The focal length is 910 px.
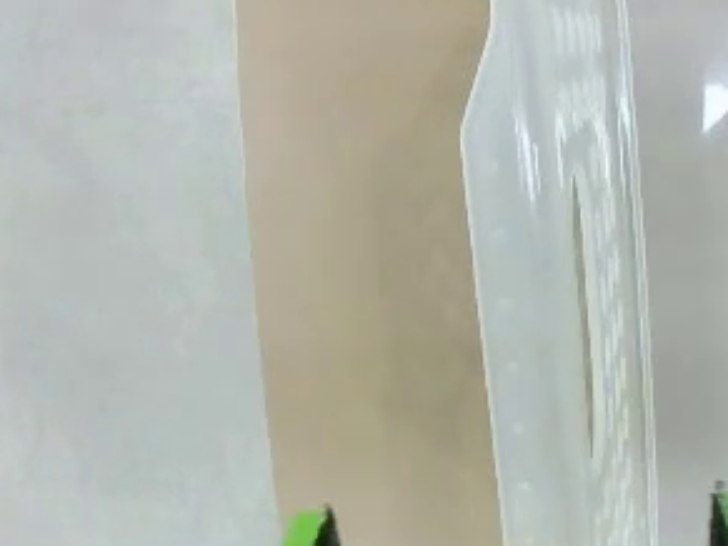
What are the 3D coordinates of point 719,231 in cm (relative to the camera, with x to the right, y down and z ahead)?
(7.7, -0.9, 18.7)

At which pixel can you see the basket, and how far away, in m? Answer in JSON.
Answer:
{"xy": [536, 199], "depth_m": 0.129}

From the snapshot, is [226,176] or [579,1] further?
[226,176]

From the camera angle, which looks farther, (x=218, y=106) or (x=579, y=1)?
(x=218, y=106)

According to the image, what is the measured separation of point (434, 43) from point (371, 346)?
2.90 inches

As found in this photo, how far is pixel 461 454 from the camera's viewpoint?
8.67 inches

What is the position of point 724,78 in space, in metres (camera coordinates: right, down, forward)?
(0.076, -0.042, 0.179)

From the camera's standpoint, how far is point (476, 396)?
0.705 ft

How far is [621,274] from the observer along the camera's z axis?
0.196m

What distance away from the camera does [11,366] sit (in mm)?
1334

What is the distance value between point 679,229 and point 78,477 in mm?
1294

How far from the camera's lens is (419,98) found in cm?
20.1

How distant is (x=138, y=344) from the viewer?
4.070 feet

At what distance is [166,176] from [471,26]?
1.021 meters

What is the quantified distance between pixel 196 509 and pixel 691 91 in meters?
1.194

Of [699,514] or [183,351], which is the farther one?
[183,351]

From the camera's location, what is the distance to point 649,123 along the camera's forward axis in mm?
186

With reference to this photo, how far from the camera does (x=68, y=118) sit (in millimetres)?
1203
